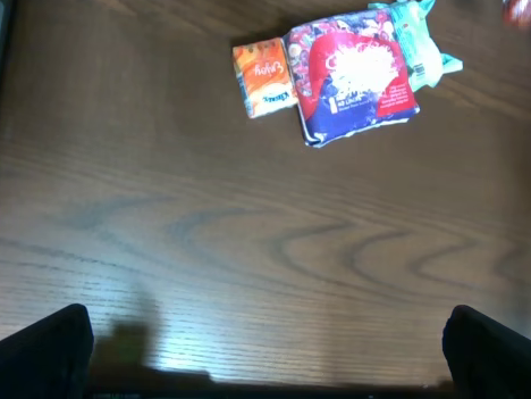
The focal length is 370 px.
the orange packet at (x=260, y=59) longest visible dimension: 7.3 centimeters
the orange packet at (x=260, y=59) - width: 5.2 centimeters
